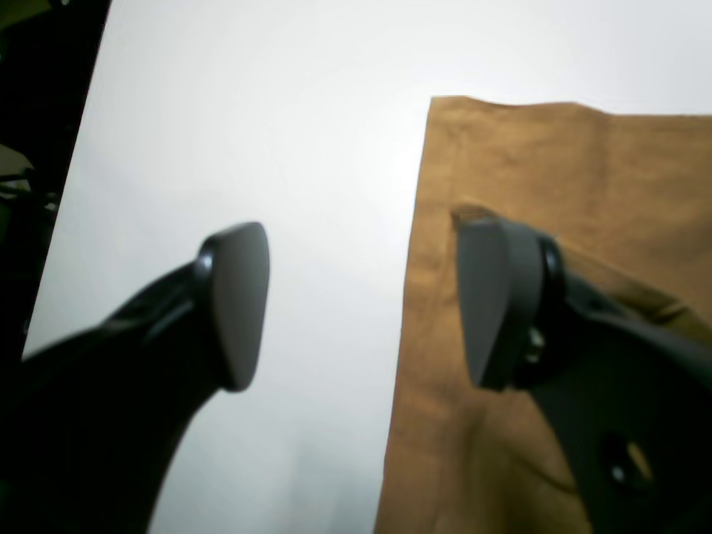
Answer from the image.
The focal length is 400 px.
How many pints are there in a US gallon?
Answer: There are 8 pints in a US gallon.
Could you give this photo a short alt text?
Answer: A dark two-fingered gripper above a brown cloth on a white table.
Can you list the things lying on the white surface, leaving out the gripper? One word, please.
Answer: Cloth
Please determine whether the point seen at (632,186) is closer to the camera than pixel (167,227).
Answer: yes
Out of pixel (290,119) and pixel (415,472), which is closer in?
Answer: pixel (415,472)
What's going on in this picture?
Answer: Two dark gripper fingers are held over a white surface, with a brown piece of fabric lying on the right side.
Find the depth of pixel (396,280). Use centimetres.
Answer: about 22.9 centimeters
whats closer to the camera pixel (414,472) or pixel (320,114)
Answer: pixel (414,472)
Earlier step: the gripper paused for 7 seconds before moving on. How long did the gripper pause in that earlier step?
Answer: 7 seconds
